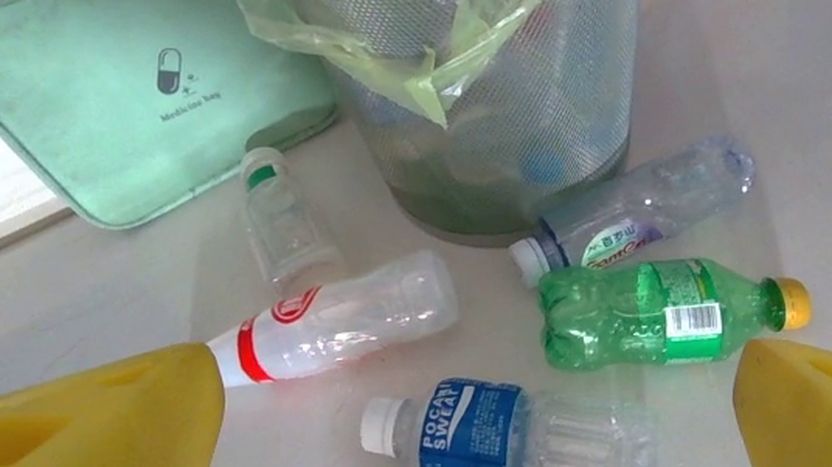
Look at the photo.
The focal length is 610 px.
Which side of the jaws is the green bottle at pixel (660, 311) on in the picture, left or right?

Right

Toward the green bottle at pixel (660, 311): must the white-capped bottle at pixel (339, 321) shift left or right in the frame?

Right

Against the yellow cap at pixel (798, 306), is the green bottle at pixel (660, 311) positioned right or left in this shot?

Left

In the direction the gripper is pointing, would moving 15cm take the fingertips beyond the green bottle at pixel (660, 311)? Reply YES or NO.

NO

